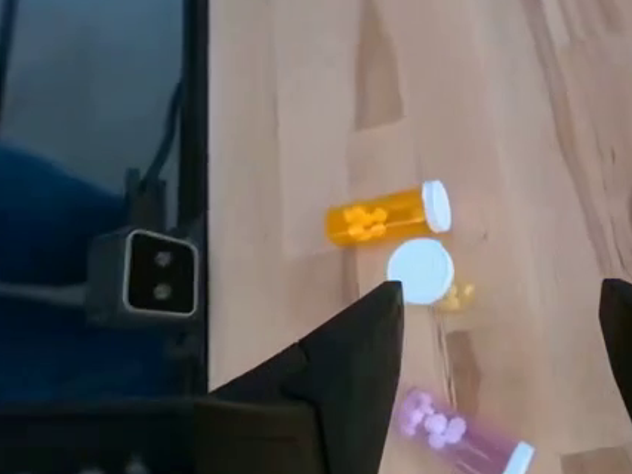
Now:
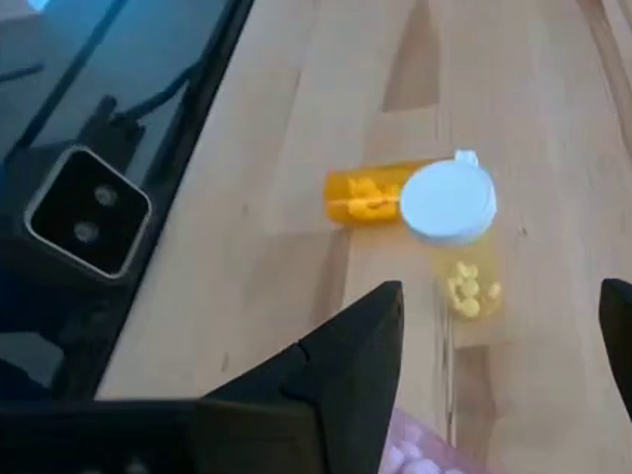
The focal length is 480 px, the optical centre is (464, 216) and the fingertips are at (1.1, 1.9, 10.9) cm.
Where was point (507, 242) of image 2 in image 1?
[473, 247]
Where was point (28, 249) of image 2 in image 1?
[133, 319]
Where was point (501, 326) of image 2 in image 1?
[476, 316]
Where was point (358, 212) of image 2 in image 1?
[357, 235]
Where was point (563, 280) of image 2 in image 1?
[518, 275]
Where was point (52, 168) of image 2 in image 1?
[125, 255]
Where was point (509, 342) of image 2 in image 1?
[484, 327]
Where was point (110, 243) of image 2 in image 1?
[180, 292]
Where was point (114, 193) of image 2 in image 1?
[168, 253]
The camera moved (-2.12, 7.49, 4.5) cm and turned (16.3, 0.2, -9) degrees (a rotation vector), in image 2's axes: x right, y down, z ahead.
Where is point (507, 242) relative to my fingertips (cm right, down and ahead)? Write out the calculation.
Same point in image 1: (473, 247)
Lens distortion: small
Corrected for the turn = (473, 247) rotated by (-16.3, -0.2, 9) degrees = (455, 391)
Disparity in y = 391 - 242 = 149 px
Pixels from centre = 391 - 216 = 175 px
Depth = (focal length × move down - pixels from centre × move ahead) / disparity = (480 × 7.49 - 175 × 4.5) / 149 = (3595.2 - 787.5) / 149 = 2807.7 / 149 = 18.8 cm
Right of the camera = (x - centre x) × depth / focal length = (507 - 464) × 18.8 / 480 = 1.7 cm
Down from the camera = (y - centre y) × depth / focal length = (242 - 216) × 18.8 / 480 = 1.0 cm
From the fingertips = (right, down, depth) - fingertips = (1.7, 1.0, 18.8) - (1.1, 1.9, 10.9) = (0.6, -0.9, 7.9) cm
Between the fingers? no
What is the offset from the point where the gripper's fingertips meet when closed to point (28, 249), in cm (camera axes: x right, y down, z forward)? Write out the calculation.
Same point in image 1: (133, 319)
Lens distortion: small
Corrected for the turn = (133, 319) rotated by (-16.3, -0.2, 9) degrees = (75, 414)
Disparity in y = 414 - 249 = 165 px
Pixels from centre = 414 - 216 = 198 px
Depth = (focal length × move down - pixels from centre × move ahead) / disparity = (480 × 7.49 - 198 × 4.5) / 165 = (3595.2 - 891) / 165 = 2704.2 / 165 = 16.4 cm
Right of the camera ≈ -15.1 cm
Down from the camera ≈ 1.2 cm
From the fingertips = (right, down, depth) - fingertips = (-15.1, 1.2, 16.4) - (1.1, 1.9, 10.9) = (-16.2, -0.7, 5.5) cm
Between the fingers? no
